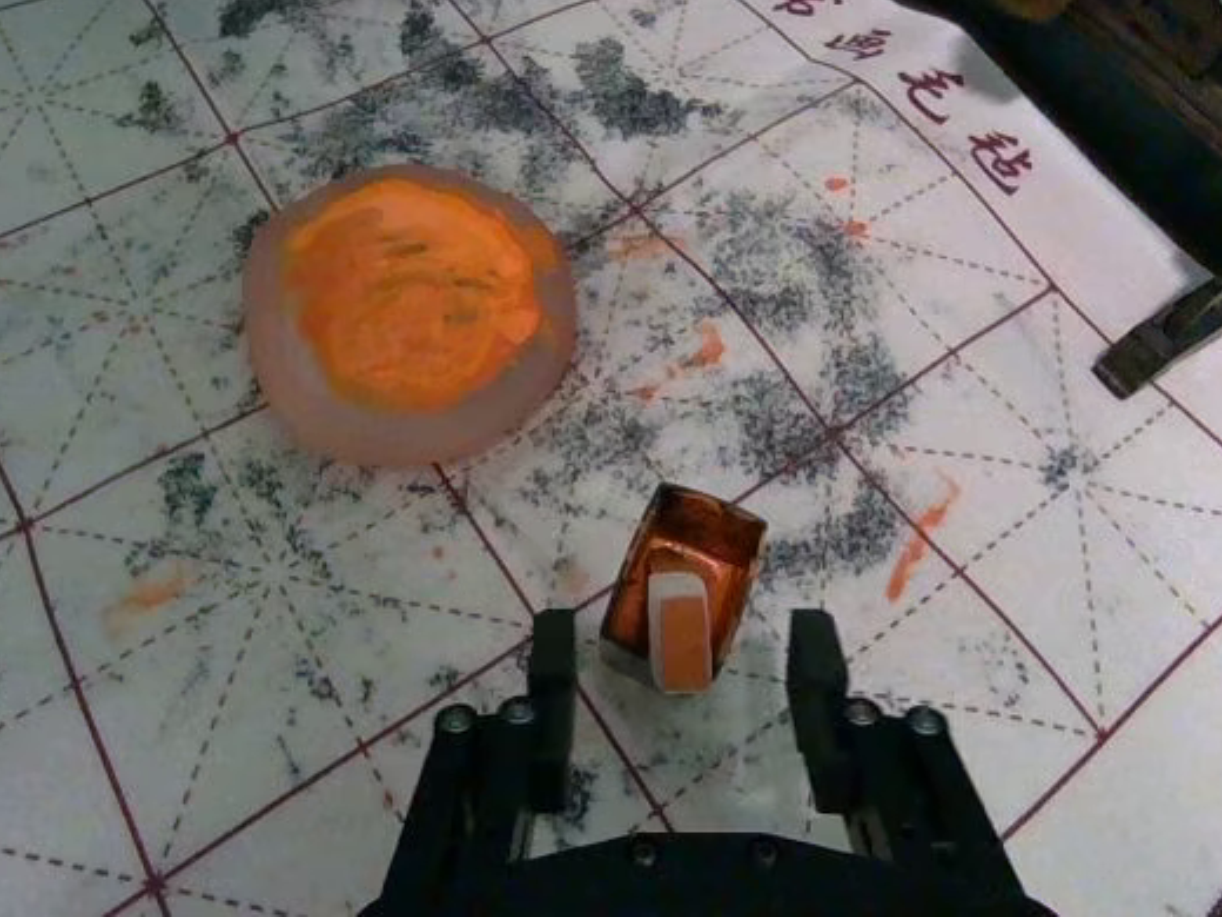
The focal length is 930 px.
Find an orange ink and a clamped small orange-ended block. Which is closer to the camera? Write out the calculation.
Orange ink: at (407, 280), depth ~ 27.1 cm
Clamped small orange-ended block: at (675, 588), depth ~ 16.1 cm
Compare the depths: 16.1 < 27.1
Closer to the camera: clamped small orange-ended block
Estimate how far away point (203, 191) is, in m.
0.30
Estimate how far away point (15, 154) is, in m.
0.30
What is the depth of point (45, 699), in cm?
21.8
